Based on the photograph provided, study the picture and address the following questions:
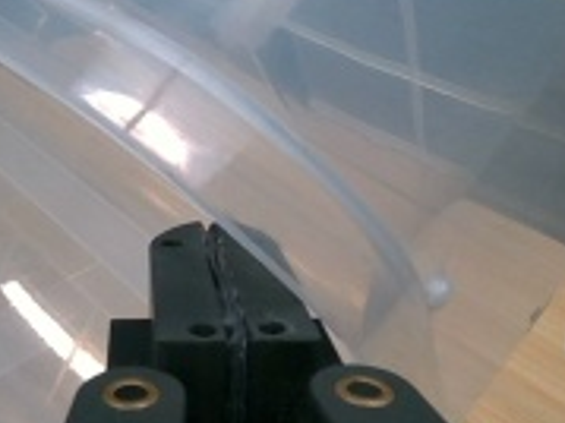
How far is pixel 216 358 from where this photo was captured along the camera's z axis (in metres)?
0.079

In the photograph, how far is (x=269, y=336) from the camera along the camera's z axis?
80mm

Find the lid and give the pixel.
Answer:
(241, 26)

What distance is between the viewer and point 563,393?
409 mm

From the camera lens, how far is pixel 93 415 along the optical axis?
0.210 feet

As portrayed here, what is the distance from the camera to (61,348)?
1.095 ft

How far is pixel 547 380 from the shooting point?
1.360ft
